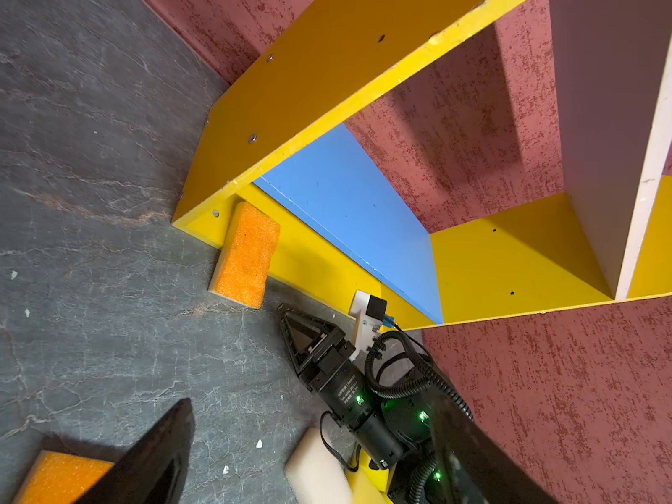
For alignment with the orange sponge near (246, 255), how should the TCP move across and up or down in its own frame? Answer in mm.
left 82 mm / down 83 mm
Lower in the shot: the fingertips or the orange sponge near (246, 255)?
the fingertips
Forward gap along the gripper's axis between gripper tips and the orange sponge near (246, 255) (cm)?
26.6 cm
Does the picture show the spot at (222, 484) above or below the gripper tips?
below
